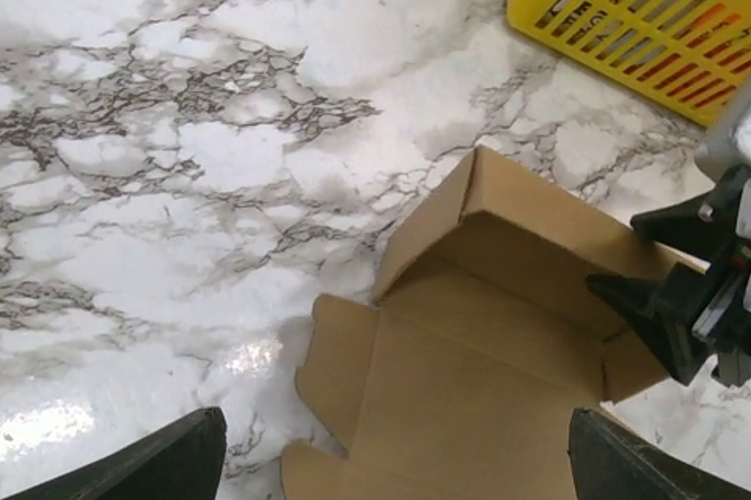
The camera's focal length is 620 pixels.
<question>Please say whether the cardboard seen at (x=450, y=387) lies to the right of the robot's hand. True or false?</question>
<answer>true</answer>
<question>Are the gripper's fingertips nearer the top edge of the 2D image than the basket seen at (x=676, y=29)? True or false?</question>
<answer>false</answer>
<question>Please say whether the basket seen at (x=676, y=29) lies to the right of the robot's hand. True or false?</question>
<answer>true</answer>
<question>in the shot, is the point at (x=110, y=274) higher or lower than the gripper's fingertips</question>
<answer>higher</answer>
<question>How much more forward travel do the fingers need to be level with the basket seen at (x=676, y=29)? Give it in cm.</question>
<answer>35.9 centimeters</answer>
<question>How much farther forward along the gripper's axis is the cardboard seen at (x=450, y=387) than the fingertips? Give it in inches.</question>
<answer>5.4 inches</answer>
